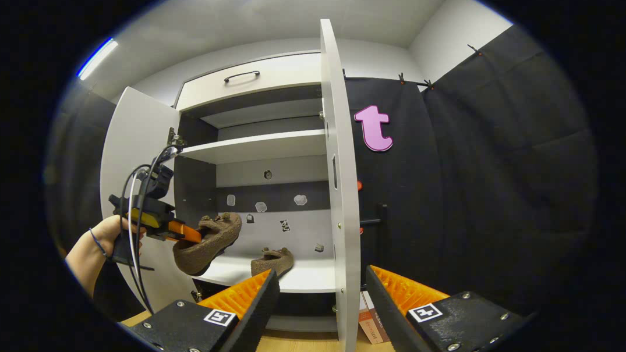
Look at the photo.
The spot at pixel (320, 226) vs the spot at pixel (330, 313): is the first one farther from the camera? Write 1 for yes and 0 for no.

1

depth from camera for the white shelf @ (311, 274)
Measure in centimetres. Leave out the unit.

50.9

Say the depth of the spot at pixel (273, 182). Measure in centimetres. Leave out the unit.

73.8

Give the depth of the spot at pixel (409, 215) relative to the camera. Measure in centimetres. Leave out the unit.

84.5

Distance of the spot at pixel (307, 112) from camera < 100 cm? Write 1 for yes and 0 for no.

1

